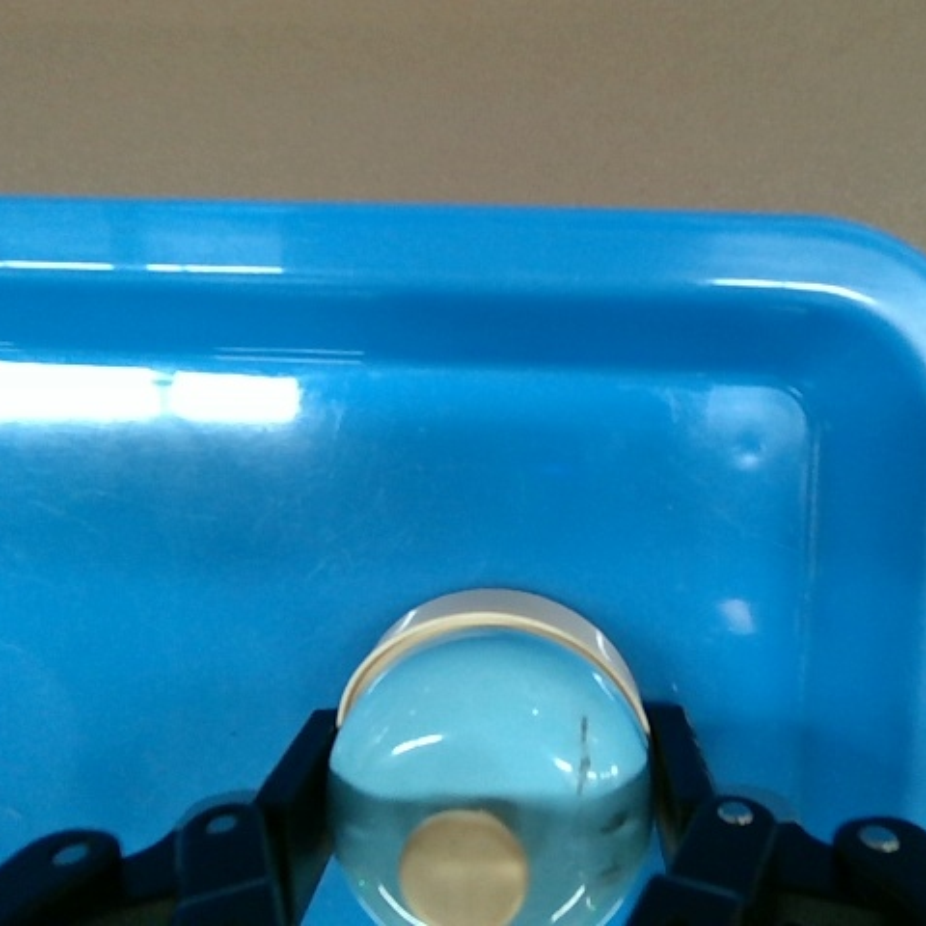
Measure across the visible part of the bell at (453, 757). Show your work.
Physical span ~ 5.6 cm
Opposite edges: (330, 757), (651, 757)
Span in the image = 651 - 330 = 321 px
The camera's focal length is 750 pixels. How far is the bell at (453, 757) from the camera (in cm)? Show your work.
Depth = focal length * physical span / span in the image = 750 * 5.6 / 321 = 13.1 cm
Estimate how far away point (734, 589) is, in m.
0.15
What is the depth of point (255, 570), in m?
0.16
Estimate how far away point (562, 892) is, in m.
0.12
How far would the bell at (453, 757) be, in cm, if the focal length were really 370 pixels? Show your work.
Depth = focal length * physical span / span in the image = 370 * 5.6 / 321 = 6.5 cm
